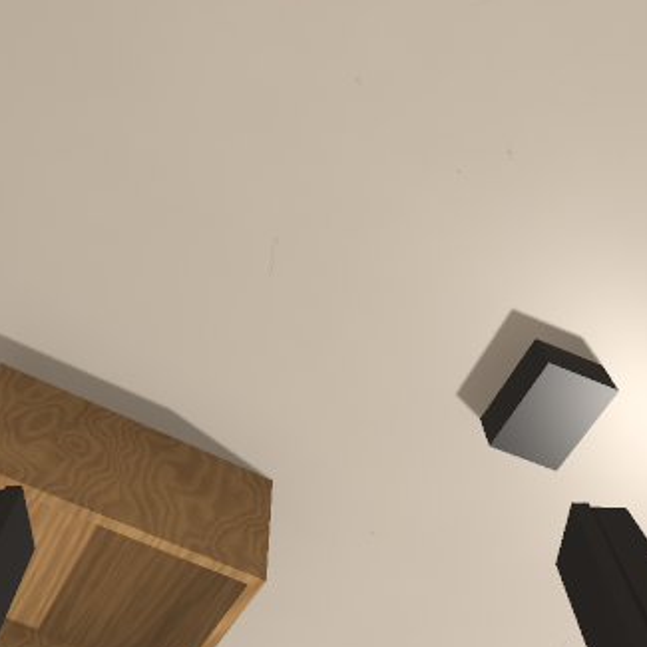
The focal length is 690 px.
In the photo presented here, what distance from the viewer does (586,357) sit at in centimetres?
27.9

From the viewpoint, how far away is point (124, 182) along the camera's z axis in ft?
0.778

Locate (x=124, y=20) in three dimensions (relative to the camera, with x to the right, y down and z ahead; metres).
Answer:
(-0.063, -0.096, 0.209)

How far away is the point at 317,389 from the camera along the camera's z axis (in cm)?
28.5

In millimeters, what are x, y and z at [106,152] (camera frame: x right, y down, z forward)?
(-75, -59, 231)

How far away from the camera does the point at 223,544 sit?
268 mm

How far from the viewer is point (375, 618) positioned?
0.356m

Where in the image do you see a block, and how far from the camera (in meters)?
(548, 405), 0.270 meters

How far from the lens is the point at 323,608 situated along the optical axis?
1.155 feet

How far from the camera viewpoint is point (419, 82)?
222 mm

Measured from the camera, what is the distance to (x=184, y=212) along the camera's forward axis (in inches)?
9.59

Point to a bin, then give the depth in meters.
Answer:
(90, 584), 0.337 meters
